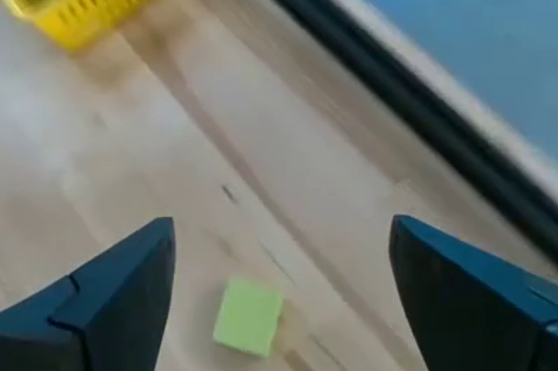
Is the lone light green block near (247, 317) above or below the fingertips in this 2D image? below
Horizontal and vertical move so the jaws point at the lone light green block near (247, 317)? 0.4 inches left, 4.0 inches down
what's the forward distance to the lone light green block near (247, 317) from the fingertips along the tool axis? 3.6 inches
